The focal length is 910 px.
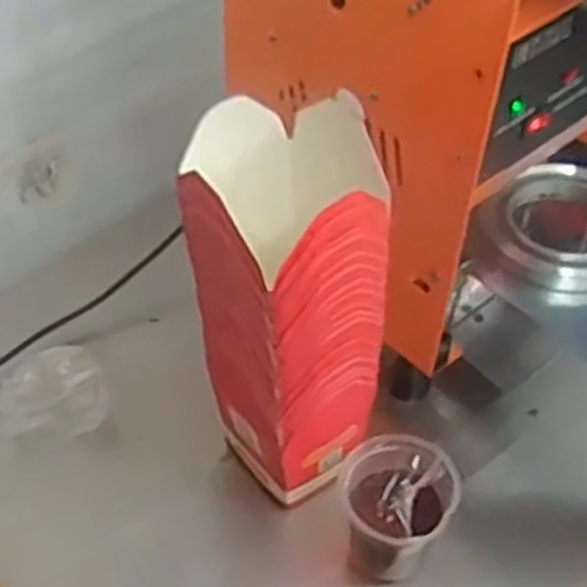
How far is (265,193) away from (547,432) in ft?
1.26

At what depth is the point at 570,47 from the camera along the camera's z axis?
24.46 inches

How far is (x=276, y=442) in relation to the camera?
2.229 ft

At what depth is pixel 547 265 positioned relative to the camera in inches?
29.07

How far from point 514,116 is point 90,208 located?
65.5 cm

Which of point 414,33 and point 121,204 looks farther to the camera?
point 121,204

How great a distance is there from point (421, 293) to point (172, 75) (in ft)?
1.59

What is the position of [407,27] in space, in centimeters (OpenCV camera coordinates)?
(7.4, -17.4, 62.3)

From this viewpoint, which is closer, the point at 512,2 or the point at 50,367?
the point at 512,2

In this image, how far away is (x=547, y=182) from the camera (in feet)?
2.55

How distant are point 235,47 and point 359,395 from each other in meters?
0.31

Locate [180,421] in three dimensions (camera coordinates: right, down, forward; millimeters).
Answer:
(-117, 134, 941)

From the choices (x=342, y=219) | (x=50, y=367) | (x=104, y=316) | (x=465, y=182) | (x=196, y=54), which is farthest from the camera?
(x=196, y=54)

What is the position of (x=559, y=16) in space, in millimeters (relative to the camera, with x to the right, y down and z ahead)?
(157, -164, 575)

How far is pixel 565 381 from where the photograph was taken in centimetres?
77.2

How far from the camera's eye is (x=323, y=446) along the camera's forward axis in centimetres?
70.7

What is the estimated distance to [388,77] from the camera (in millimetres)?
658

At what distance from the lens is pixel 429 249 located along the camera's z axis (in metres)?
0.72

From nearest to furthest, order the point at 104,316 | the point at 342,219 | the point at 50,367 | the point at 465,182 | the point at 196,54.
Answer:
the point at 342,219
the point at 465,182
the point at 50,367
the point at 104,316
the point at 196,54

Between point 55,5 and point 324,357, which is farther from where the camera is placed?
point 55,5

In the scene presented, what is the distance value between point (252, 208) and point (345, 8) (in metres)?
0.17

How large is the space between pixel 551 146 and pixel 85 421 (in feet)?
1.50

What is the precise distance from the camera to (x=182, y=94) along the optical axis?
110.0 centimetres
